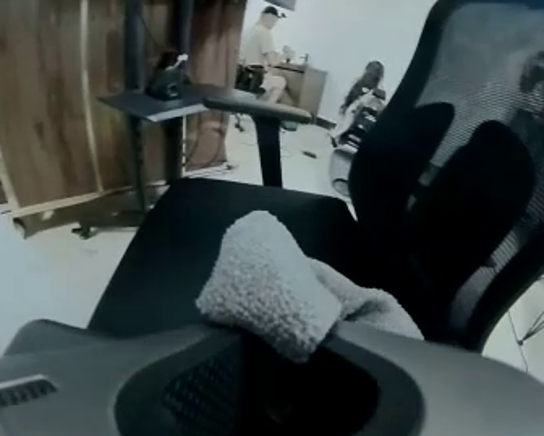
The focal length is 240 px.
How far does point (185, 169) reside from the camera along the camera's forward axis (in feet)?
3.566

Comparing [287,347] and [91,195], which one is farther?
[91,195]

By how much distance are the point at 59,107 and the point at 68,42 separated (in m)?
0.225

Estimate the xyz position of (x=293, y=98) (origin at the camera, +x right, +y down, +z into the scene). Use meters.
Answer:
(0.280, -1.530, 2.893)

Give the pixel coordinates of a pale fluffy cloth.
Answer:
[264, 279]

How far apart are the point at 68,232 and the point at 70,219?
6.0 centimetres

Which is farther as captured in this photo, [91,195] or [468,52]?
[91,195]

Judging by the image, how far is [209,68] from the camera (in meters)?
0.916

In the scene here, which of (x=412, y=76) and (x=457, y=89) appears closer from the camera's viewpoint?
(x=457, y=89)

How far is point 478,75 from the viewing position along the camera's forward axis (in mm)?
265

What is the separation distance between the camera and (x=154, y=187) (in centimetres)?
103.3

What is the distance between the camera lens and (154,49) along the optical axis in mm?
700

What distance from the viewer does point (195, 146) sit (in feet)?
3.468

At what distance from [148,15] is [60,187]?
0.726 metres

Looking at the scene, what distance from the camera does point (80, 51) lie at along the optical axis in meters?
0.584

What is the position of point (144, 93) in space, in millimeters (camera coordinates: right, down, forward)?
(-376, -359, 615)

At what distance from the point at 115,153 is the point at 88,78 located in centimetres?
30.7

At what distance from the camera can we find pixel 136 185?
2.861 ft
